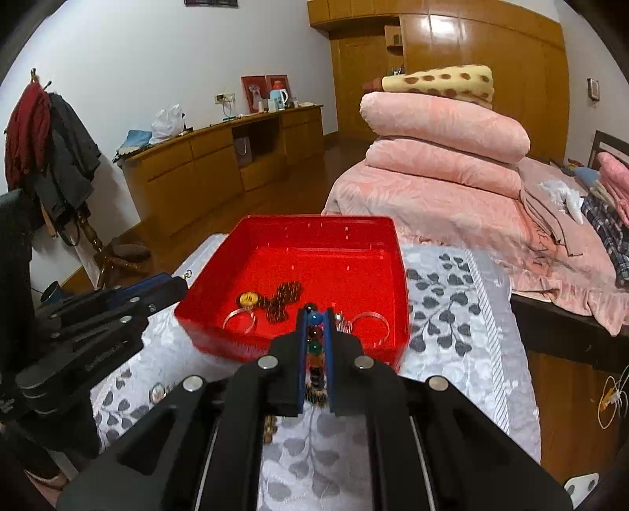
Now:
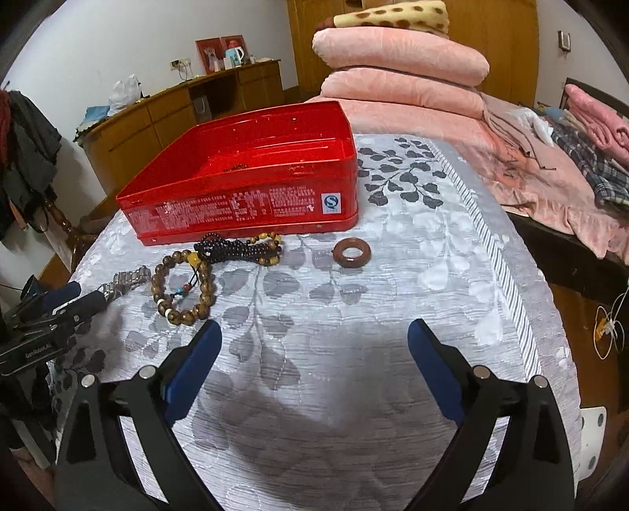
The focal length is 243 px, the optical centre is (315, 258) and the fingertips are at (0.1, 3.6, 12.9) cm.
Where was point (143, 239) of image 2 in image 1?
[196, 346]
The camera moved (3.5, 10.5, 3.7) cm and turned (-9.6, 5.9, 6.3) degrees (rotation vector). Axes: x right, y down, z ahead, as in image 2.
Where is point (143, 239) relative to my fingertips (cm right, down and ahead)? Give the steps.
In image 1: (196, 346)
Lens distortion: too large to triangulate
Estimated depth ≈ 22.2 cm
Right of the camera ≈ -19.4 cm
Down from the camera ≈ -2.1 cm
Offset = (right, down, depth) − fingertips = (-19.4, -2.1, 22.2) − (0.1, 3.6, 12.9) = (-19.5, -5.7, 9.3) cm
Between the fingers? no
